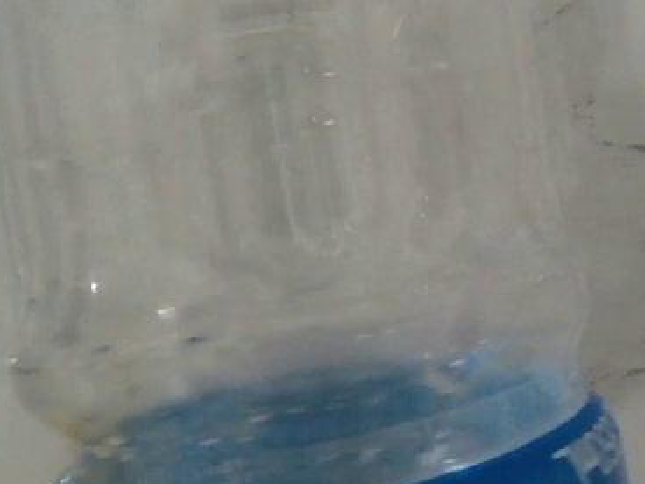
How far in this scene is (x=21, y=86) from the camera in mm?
113

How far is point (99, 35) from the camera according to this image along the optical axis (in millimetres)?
113

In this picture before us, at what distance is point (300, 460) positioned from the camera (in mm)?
71

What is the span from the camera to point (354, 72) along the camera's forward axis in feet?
0.375

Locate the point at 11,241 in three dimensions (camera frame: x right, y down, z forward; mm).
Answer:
(-50, 0, 113)

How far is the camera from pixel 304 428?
75 millimetres

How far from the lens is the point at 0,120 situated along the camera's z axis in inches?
4.44

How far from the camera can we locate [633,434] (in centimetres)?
11.5

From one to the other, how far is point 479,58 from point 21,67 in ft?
0.244

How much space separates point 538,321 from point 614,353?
1.5 centimetres

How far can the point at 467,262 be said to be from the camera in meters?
0.113

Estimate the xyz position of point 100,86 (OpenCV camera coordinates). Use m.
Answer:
(-0.036, -0.025, 0.113)

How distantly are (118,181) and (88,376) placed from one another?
0.032 meters
